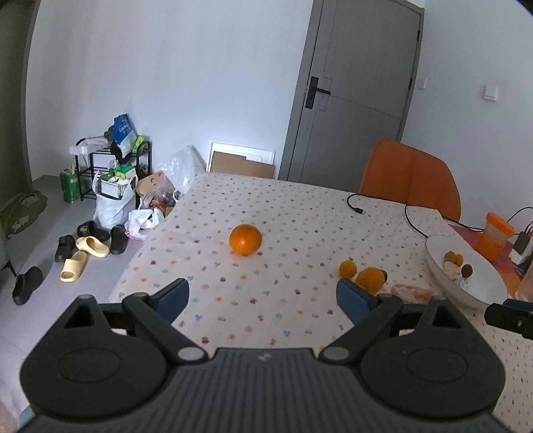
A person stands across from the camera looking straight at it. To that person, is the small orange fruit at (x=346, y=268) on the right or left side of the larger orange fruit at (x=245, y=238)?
left
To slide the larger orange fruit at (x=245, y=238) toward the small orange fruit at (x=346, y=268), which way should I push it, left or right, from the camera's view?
right
